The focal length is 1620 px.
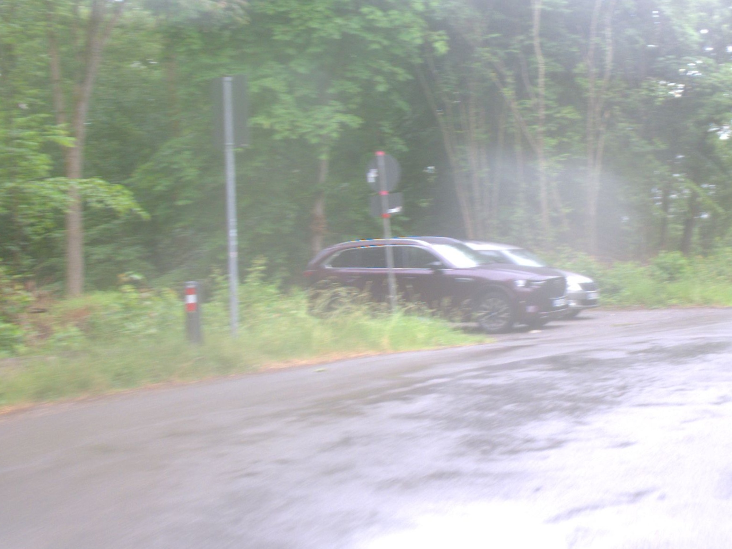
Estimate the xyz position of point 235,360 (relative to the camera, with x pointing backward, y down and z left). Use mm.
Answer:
(-17718, 931, 1431)

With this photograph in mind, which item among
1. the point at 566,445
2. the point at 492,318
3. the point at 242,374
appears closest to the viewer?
the point at 566,445

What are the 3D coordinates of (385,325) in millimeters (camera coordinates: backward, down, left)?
(-21375, 661, -254)

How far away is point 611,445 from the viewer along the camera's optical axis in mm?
11426

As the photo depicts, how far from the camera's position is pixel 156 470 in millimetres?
10175

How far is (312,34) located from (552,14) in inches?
265

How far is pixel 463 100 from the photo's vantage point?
51.5 meters

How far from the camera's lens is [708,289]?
120 ft

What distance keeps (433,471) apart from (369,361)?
892 cm

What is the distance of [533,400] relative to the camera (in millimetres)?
14072

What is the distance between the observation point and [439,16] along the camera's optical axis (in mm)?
47502

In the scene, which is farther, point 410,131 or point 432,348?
point 410,131

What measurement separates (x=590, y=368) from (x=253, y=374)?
3.63m

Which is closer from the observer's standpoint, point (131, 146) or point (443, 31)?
point (443, 31)

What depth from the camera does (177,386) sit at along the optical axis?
1639cm

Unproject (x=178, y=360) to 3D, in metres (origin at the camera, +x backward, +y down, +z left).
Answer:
(-17.14, 0.90, 1.98)

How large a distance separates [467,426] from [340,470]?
2.39m

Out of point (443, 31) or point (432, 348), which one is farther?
point (443, 31)

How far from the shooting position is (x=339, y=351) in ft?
65.4

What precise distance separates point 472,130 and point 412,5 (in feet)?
29.3

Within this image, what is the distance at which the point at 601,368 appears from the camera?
17.3 meters

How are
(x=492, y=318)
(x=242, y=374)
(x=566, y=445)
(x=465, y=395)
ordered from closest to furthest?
(x=566, y=445) < (x=465, y=395) < (x=242, y=374) < (x=492, y=318)

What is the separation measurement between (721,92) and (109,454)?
43.2 metres
